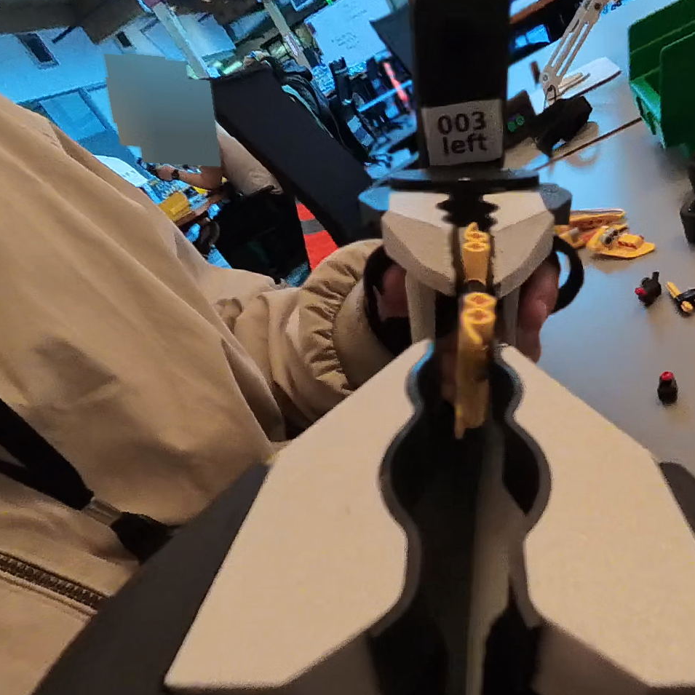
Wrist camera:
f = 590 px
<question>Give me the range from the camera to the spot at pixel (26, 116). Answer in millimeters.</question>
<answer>~413 millimeters.</answer>
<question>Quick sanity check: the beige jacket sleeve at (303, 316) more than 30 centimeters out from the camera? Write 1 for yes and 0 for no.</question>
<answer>1</answer>
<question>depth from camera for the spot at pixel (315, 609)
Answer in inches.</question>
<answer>~3 inches.</answer>
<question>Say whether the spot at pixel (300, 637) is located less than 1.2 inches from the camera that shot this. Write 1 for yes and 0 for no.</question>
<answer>0</answer>
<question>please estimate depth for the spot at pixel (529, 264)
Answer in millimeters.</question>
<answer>~189 millimeters.</answer>
